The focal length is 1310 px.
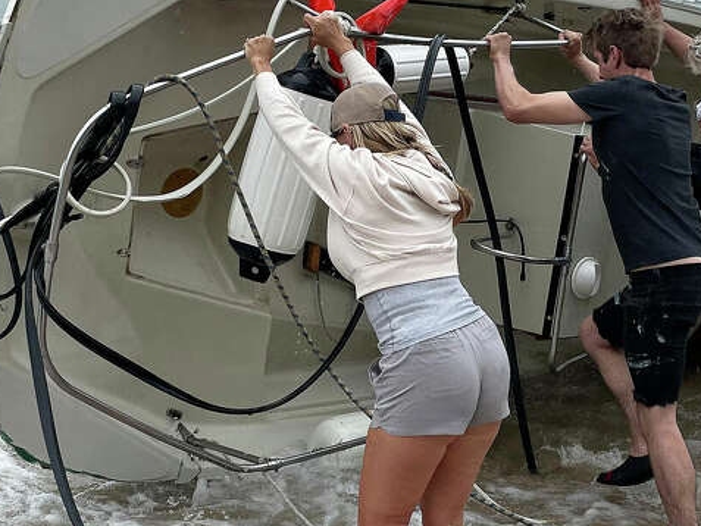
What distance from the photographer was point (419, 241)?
11.1ft

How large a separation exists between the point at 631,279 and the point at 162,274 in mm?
1707

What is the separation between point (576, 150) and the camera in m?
4.89

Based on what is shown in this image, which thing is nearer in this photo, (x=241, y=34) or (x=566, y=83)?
(x=241, y=34)

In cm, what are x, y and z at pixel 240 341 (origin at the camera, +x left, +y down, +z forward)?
(41, 30, 498)

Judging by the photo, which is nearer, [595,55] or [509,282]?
[595,55]

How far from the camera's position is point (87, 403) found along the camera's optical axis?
430cm

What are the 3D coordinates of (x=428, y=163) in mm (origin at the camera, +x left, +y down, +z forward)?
(-204, -257, 3417)

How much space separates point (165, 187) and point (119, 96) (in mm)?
1369

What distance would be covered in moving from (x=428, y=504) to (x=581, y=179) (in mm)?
1716

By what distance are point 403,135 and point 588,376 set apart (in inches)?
129

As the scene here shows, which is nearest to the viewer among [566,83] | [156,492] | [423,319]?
[423,319]

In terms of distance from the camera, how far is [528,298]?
17.0 ft

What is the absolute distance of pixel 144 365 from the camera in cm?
473

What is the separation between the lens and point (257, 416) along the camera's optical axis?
4.85 meters

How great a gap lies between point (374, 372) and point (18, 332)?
129 cm

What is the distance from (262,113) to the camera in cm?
346

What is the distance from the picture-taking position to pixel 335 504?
16.4 ft

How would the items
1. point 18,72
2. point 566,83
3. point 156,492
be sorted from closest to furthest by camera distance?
point 18,72, point 156,492, point 566,83

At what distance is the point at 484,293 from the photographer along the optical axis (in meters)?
5.49

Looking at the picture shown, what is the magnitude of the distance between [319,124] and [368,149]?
77 cm

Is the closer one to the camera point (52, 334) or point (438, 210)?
point (438, 210)

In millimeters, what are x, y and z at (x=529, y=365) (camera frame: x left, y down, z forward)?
(-810, 461, 5858)
